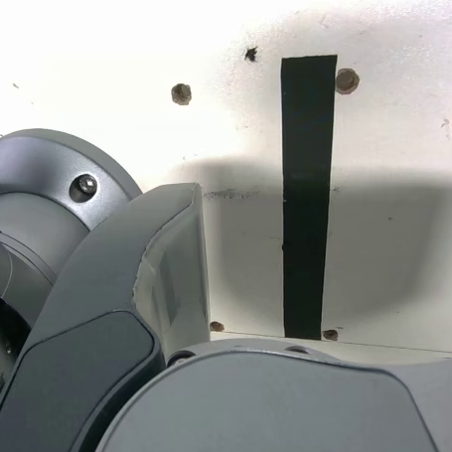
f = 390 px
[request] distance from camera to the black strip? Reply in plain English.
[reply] Roughly 6.8 inches from the viewpoint.
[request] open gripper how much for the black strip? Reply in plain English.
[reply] The black strip: about 0.8 inches.
